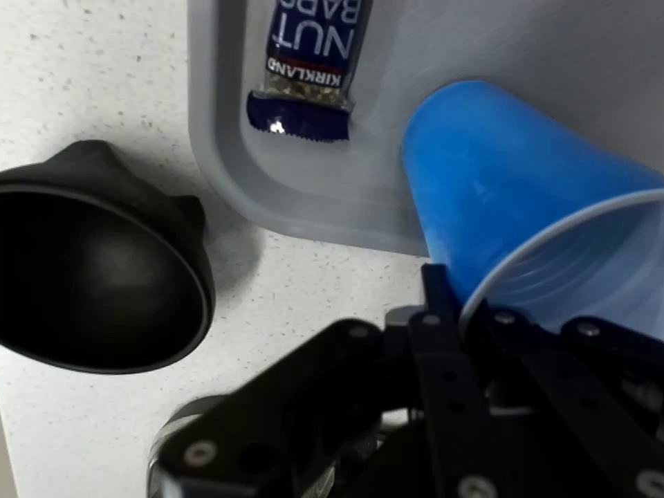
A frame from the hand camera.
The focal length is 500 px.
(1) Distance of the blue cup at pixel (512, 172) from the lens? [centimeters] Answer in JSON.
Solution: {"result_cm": 14.7}
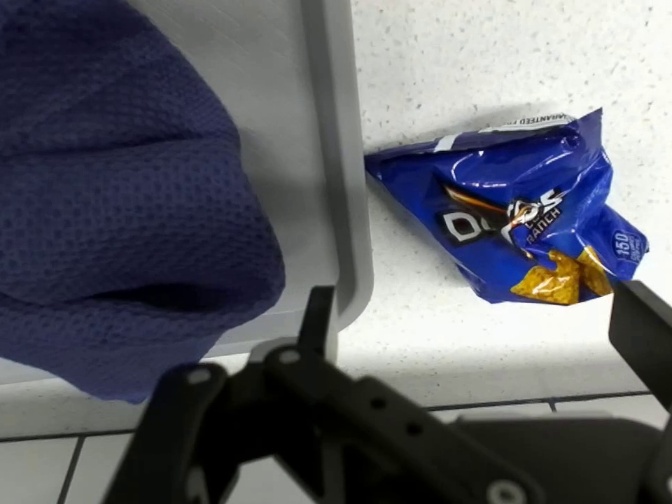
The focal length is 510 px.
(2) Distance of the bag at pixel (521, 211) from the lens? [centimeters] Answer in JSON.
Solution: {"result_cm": 24.7}
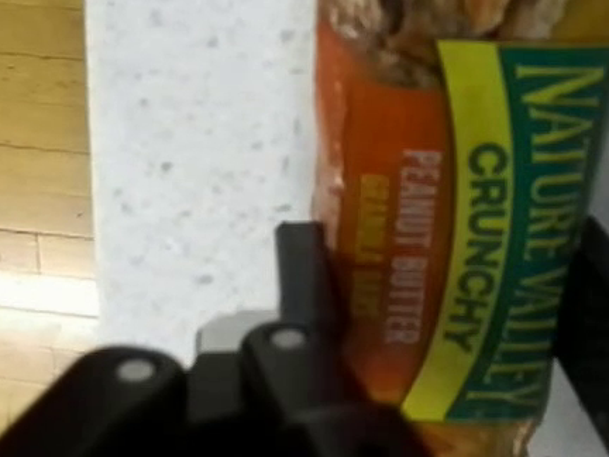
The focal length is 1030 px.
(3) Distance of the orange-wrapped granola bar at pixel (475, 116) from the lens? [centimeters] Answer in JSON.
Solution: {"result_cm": 13.6}
